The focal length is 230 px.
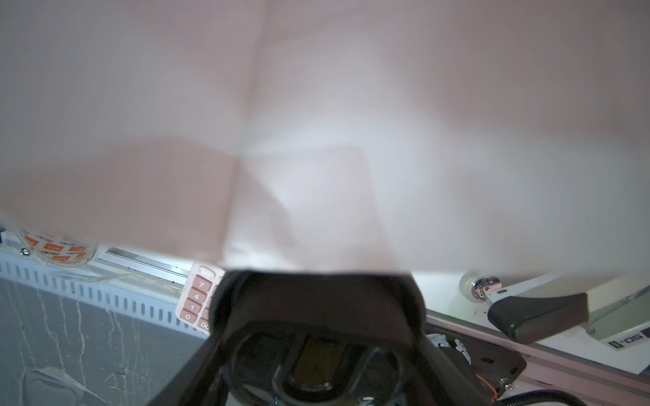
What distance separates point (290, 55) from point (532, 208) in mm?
253

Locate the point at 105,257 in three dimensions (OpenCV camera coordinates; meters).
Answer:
(-0.240, 0.060, 0.262)

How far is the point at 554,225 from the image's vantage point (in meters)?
0.216

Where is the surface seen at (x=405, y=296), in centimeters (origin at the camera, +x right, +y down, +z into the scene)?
(3.4, 3.3, 8.5)

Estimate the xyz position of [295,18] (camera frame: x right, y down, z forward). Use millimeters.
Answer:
(-14, -134, 177)

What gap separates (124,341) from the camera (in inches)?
11.76

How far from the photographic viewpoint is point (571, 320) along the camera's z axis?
0.184 m

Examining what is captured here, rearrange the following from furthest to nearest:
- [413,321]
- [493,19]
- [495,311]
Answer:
1. [495,311]
2. [493,19]
3. [413,321]

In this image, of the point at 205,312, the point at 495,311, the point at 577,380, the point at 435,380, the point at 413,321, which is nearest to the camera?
the point at 435,380

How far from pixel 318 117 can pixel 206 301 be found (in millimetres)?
211

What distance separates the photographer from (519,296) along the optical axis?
20.0 centimetres

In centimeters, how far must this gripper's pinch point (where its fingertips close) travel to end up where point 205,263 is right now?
17.1

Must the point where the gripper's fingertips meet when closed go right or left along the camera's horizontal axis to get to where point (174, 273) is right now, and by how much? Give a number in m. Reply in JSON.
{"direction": "left", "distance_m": 0.162}

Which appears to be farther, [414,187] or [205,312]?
[205,312]

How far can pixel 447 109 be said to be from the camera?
0.190m

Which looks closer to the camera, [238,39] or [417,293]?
[417,293]

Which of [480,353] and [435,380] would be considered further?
[480,353]

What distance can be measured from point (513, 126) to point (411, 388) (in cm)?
21.5

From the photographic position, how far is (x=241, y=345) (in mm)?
69

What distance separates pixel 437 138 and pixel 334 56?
0.109 m

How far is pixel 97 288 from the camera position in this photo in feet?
0.897

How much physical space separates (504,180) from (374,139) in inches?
4.89

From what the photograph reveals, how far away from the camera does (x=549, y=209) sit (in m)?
0.212

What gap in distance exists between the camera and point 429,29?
17.4cm

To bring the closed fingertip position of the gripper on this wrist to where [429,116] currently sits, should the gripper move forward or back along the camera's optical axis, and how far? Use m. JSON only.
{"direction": "forward", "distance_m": 0.098}

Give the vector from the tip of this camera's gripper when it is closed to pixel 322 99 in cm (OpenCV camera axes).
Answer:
(0.7, -13.2, 9.8)

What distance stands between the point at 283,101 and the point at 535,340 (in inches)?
11.06
